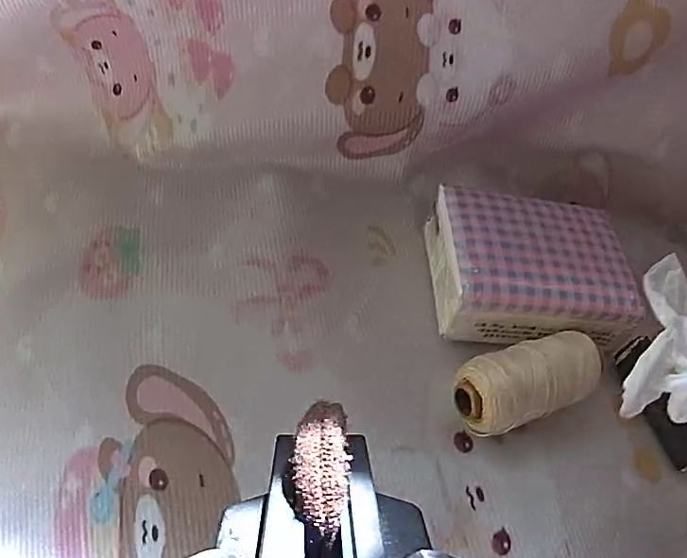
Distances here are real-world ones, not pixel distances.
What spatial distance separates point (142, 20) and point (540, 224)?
0.526ft

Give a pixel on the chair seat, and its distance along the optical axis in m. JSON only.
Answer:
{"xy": [15, 370], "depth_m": 0.159}

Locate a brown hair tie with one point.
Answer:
(319, 475)

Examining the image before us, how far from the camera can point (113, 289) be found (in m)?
0.184

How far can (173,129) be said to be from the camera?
0.213 meters

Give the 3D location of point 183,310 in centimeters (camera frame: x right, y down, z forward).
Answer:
(-5.2, 1.0, 18.4)

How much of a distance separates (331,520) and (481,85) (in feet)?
0.524

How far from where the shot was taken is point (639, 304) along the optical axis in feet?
0.614

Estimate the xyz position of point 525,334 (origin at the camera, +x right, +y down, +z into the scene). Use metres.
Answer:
(0.063, 0.019, 0.192)

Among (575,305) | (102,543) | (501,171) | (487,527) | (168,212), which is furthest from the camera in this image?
(501,171)

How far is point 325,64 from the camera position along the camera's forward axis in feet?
0.650

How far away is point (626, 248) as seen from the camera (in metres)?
0.241

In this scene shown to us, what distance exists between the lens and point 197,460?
6.07 inches

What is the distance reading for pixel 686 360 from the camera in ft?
0.447

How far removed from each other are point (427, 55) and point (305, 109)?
4.9 centimetres

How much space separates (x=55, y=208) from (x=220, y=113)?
0.073 metres

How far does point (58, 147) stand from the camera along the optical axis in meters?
0.213

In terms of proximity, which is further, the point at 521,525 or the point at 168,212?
the point at 168,212
